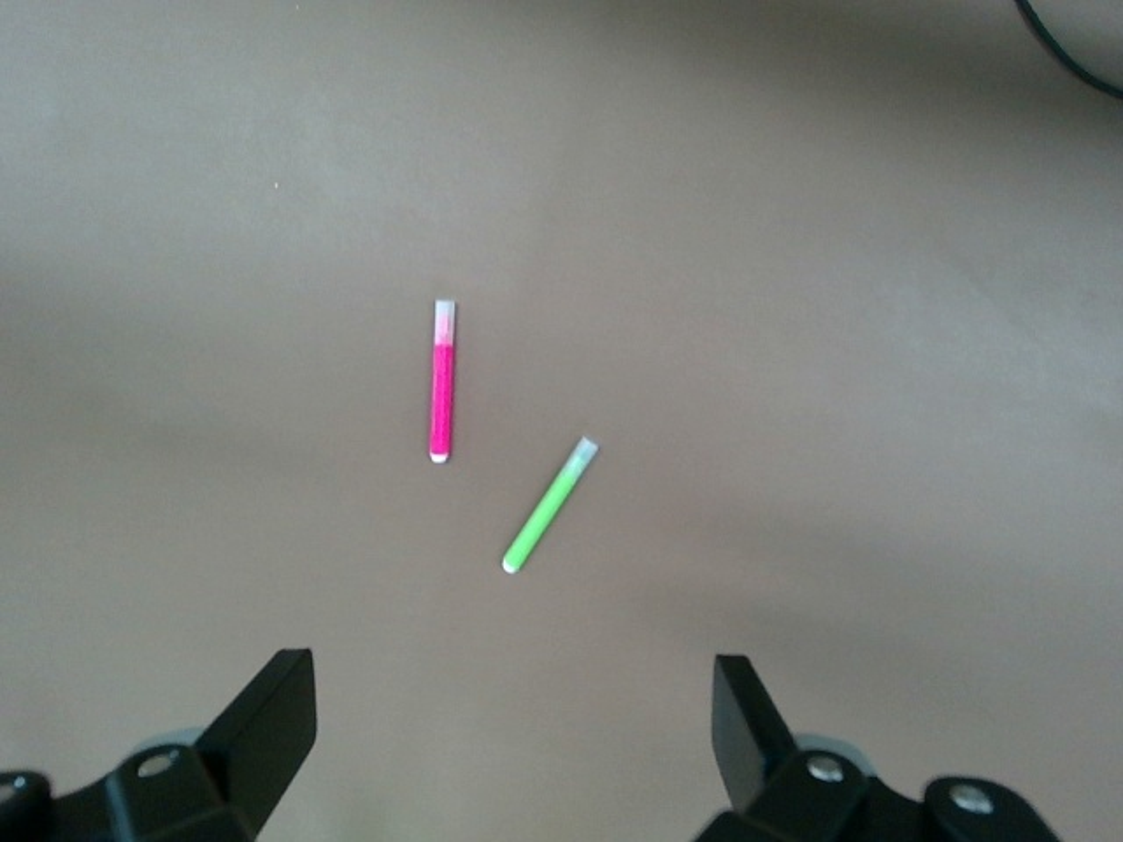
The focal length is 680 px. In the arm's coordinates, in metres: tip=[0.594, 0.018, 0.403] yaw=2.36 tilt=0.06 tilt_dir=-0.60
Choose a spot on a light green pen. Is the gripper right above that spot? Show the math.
Light green pen: at (586, 448)
Going straight down, the gripper lands at: (577, 433)
Offset right in the picture ≈ 0.007 m
Offset up in the picture ≈ -0.011 m
Picture right, in the arm's axes = (cos(yaw), sin(yaw)) = (cos(2.36), sin(2.36)) = (-0.710, 0.704)
Picture up, in the arm's axes = (-sin(yaw), cos(yaw)) = (-0.704, -0.710)
Move = offset right × picture right + offset up × picture up = 0.007 × (-0.710, 0.704) + (-0.011) × (-0.704, -0.710) = (0.003, 0.013) m
New position = tip + move = (0.594, 0.018) + (0.003, 0.013) = (0.597, 0.031) m
Distance to move = √(0.003² + 0.013²) = 0.013 m
Lined up (within 0.02 m)? 0.013 < 0.02, so yes
